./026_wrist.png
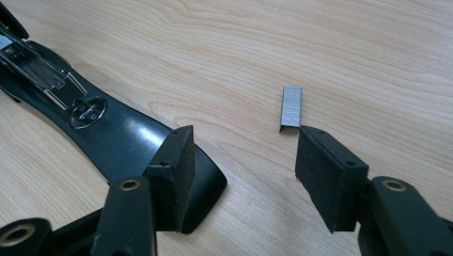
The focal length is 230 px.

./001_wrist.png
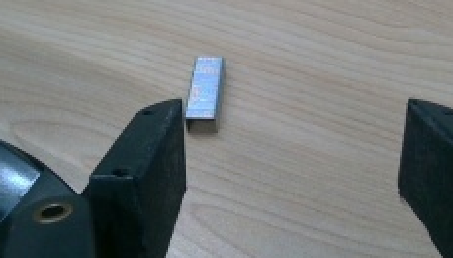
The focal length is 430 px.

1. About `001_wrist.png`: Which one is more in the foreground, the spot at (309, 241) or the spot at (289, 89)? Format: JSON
{"estimate": "spot at (309, 241)"}
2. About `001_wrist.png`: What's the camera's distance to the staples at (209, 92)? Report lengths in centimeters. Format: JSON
{"estimate_cm": 17.8}
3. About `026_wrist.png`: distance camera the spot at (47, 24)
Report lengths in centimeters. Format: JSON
{"estimate_cm": 26.3}
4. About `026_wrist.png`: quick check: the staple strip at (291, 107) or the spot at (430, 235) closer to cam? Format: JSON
{"estimate": "spot at (430, 235)"}
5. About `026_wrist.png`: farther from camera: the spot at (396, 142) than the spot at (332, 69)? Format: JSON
{"estimate": false}
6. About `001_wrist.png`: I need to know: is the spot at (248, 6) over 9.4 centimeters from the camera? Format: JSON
{"estimate": true}
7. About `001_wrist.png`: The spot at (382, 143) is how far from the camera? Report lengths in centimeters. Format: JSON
{"estimate_cm": 16.7}
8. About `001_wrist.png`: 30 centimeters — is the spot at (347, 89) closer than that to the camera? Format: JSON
{"estimate": true}
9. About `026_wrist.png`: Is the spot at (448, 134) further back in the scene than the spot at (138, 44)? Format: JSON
{"estimate": false}
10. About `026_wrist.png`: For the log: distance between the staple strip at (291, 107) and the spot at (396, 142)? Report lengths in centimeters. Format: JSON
{"estimate_cm": 6.8}
